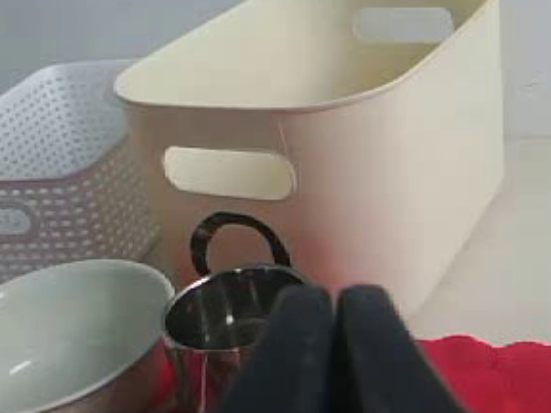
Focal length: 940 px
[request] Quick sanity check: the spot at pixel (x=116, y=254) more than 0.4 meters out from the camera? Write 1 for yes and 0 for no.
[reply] 1
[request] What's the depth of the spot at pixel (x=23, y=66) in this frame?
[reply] About 0.774 meters
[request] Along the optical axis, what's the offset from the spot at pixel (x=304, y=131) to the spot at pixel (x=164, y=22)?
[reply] About 0.300 meters
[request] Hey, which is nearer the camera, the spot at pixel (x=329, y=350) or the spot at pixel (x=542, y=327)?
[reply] The spot at pixel (x=329, y=350)
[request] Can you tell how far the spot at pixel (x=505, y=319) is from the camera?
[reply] About 0.485 meters
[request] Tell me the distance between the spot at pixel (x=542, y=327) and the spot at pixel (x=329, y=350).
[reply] About 0.398 meters
